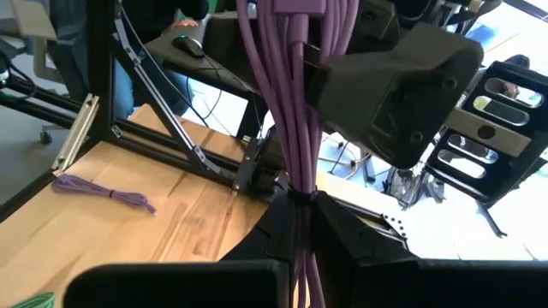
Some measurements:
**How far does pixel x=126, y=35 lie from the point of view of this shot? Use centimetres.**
47.8 centimeters

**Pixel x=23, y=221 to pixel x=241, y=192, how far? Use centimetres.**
36.8 centimeters

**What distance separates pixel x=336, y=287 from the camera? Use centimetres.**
7.0 centimeters

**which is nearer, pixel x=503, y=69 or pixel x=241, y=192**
pixel x=503, y=69

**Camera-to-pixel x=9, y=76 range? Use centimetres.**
58.0 centimeters

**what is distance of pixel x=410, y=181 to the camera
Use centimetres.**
216.3 centimeters

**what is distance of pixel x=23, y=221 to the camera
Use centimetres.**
41.5 centimeters

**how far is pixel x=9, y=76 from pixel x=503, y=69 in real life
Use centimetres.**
82.0 centimeters

